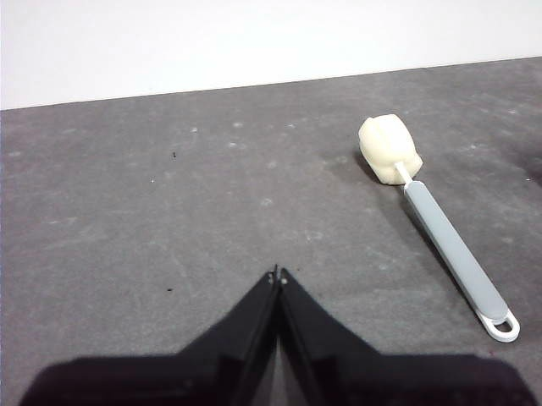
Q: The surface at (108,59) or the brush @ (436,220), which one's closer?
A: The brush @ (436,220)
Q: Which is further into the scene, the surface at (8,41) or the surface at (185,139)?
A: The surface at (8,41)
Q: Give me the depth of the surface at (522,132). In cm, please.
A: About 52.6 cm
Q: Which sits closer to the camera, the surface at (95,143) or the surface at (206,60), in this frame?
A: The surface at (95,143)
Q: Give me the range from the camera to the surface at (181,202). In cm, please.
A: About 40.3 cm
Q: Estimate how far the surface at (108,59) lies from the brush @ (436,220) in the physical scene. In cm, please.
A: About 61.6 cm
